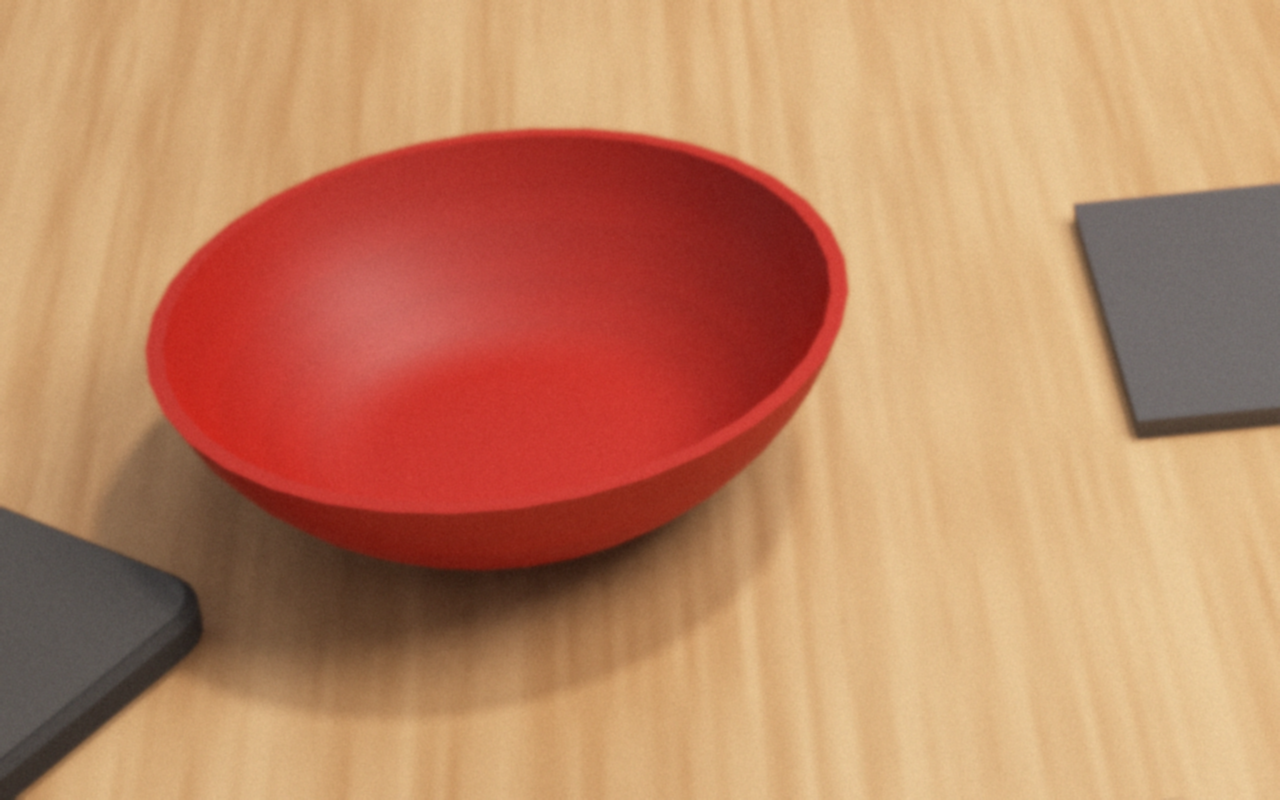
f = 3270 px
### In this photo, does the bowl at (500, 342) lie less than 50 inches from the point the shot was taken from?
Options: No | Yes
Yes

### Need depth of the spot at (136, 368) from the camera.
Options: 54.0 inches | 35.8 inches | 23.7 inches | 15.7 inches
23.7 inches

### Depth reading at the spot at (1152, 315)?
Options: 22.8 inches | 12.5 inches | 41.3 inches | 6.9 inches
22.8 inches

